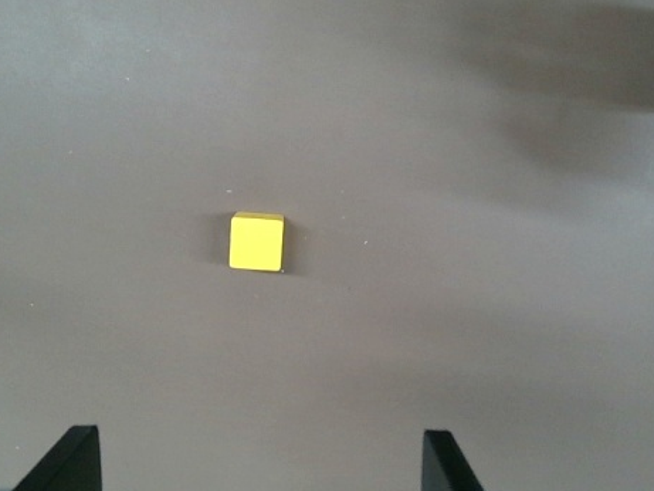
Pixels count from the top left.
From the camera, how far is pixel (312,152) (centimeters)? 56.2 centimeters.
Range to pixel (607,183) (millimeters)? 579 millimeters.
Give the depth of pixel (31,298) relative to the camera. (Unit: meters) 0.578 meters.
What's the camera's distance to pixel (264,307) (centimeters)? 58.8 centimeters.
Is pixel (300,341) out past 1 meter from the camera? No.
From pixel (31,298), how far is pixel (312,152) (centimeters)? 34.1 centimeters.
